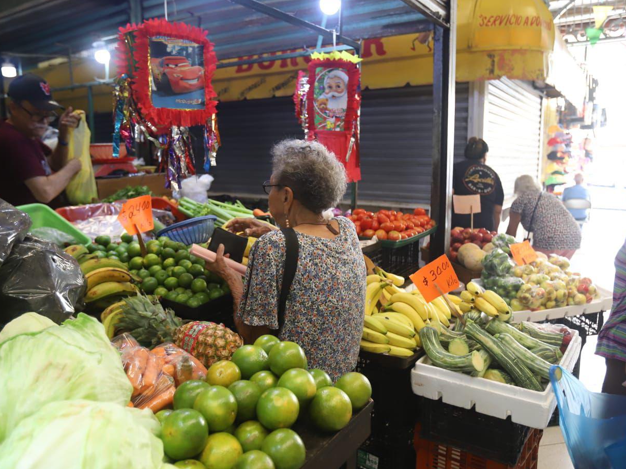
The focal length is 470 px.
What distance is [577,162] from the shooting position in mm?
17642

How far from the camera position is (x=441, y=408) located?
8.21 ft

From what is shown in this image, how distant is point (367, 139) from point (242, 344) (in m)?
6.24

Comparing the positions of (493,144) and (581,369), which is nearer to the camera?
(581,369)

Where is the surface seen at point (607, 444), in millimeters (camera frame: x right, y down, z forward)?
(1262, 902, 2042)

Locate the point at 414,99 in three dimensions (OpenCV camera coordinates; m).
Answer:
(1.61, -2.14, 7.47)

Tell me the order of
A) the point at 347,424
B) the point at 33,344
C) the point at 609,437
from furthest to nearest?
the point at 609,437, the point at 347,424, the point at 33,344

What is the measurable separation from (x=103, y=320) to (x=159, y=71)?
5.88 feet

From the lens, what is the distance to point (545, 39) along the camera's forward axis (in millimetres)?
6395

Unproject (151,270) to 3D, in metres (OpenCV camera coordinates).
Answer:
(-1.00, 0.22, 2.89)

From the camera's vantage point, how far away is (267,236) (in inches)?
84.7

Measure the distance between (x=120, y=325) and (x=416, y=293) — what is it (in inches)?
80.6

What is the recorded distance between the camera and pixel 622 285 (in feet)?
7.81

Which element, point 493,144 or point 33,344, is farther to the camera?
point 493,144

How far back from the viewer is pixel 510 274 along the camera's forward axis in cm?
389

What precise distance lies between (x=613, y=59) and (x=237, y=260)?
67.5 ft

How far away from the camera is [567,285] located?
12.2 feet

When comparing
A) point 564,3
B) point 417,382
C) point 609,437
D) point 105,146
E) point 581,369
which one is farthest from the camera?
point 564,3

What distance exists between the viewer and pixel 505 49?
6230 mm

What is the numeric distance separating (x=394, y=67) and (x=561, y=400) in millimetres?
5756

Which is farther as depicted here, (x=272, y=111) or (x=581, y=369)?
(x=272, y=111)

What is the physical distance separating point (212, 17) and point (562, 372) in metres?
6.16

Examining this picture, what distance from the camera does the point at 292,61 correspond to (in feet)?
23.9
